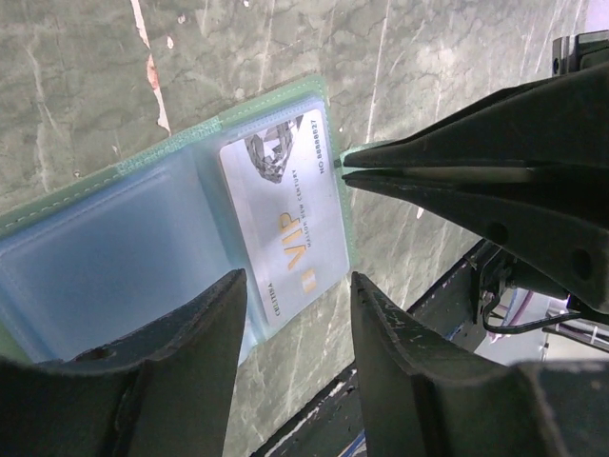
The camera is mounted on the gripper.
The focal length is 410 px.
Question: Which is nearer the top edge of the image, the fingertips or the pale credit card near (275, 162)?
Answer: The pale credit card near (275, 162)

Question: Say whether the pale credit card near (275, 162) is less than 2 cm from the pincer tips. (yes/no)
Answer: No

